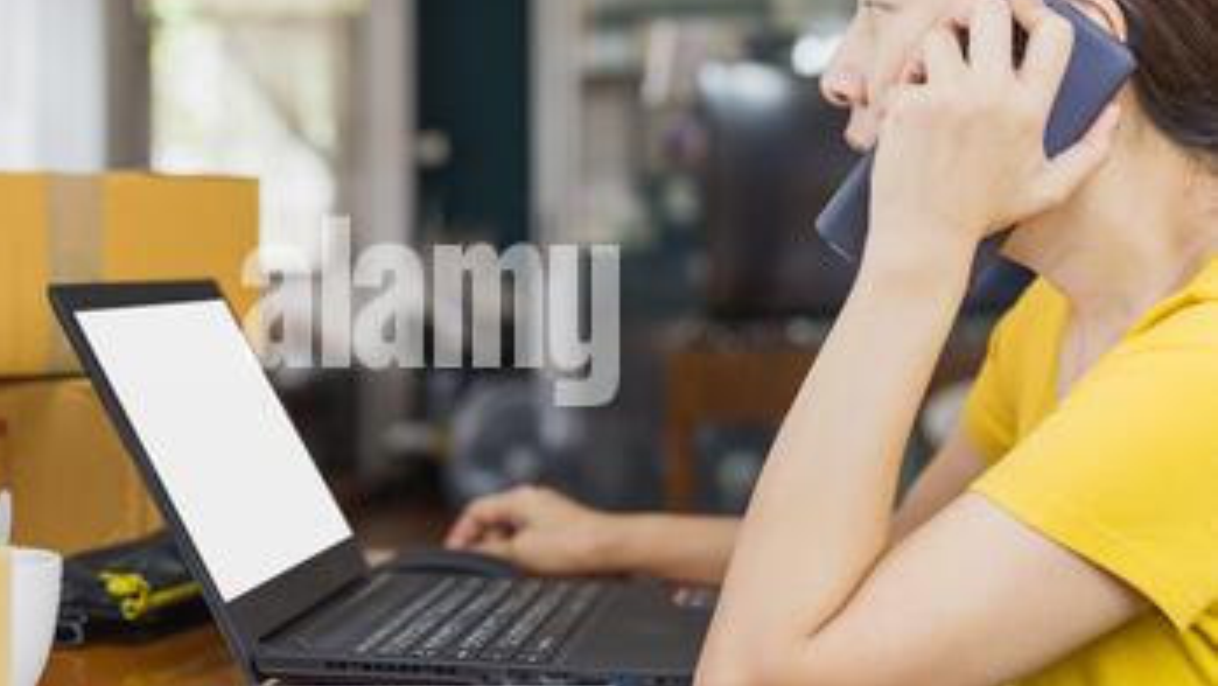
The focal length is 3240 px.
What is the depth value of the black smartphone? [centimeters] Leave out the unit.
156

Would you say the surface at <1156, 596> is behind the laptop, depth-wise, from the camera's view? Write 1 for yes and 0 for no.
0

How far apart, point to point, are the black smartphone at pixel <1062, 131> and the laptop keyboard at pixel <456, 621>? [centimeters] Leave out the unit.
40

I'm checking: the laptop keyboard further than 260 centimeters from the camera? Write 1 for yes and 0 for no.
0

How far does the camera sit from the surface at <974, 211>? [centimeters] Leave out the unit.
153

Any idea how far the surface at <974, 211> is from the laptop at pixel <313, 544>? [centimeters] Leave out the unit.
44

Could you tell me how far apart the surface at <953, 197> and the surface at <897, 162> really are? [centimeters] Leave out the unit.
3

